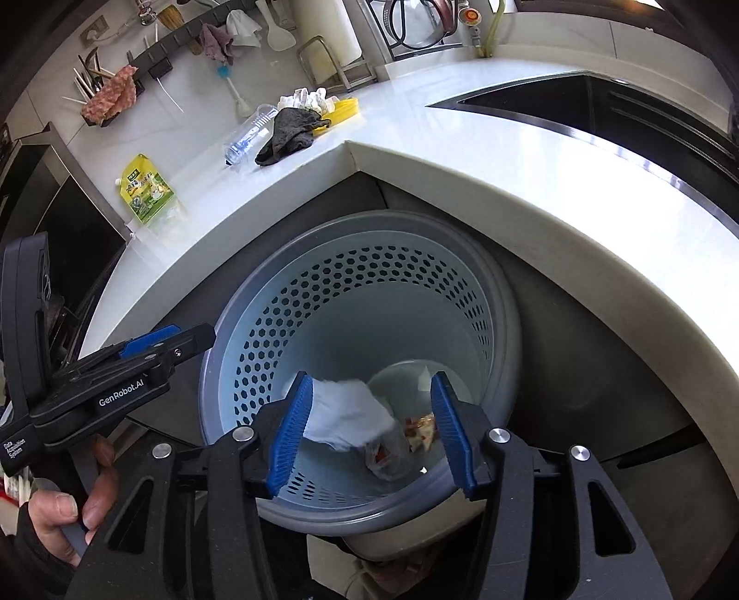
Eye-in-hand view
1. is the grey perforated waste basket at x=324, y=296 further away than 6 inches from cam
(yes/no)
Yes
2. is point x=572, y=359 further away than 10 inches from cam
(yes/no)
No
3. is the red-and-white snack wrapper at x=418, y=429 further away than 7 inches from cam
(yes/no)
Yes
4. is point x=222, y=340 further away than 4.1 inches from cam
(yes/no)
Yes
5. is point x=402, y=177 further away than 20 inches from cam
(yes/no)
No
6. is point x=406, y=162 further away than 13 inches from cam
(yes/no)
No
